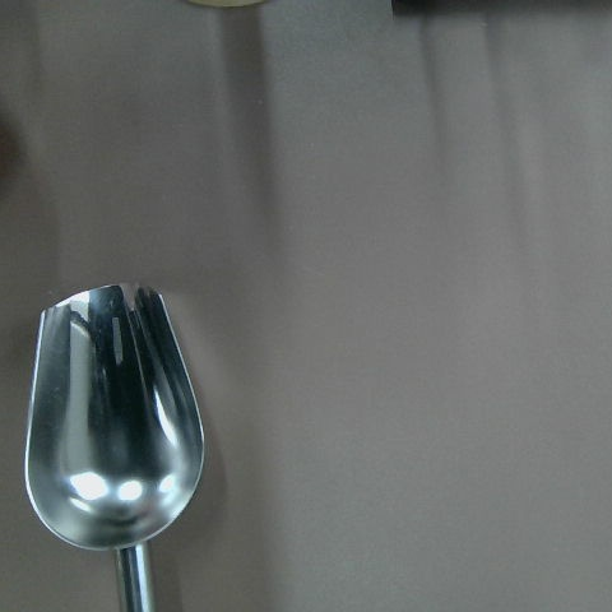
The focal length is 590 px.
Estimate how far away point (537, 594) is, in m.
0.369
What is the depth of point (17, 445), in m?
0.355
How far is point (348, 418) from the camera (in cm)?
36.4
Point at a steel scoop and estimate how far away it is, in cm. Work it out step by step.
Pixel: (115, 446)
Endpoints: (105, 549), (130, 286)
Size in the image = sqrt((130 - 105)^2 + (549 - 286)^2) = 264 px
Actual size ≈ 14.6 cm
Distance from the camera = focal length * actual size / size in the image = 590 * 14.6 / 264 = 32.6 cm
